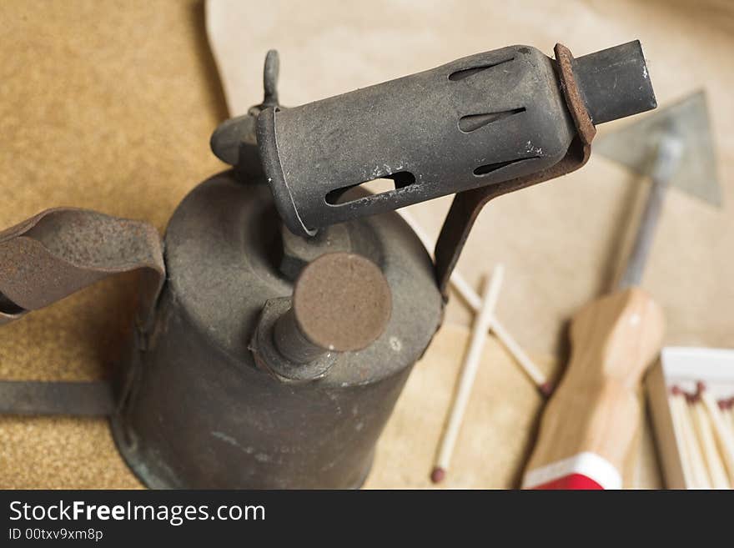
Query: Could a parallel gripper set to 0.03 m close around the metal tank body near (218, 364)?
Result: no
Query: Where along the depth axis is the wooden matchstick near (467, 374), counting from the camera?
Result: Around 0.303 m.
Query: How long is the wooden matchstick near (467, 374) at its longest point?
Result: I'd put the wooden matchstick near (467, 374) at 0.048 m.
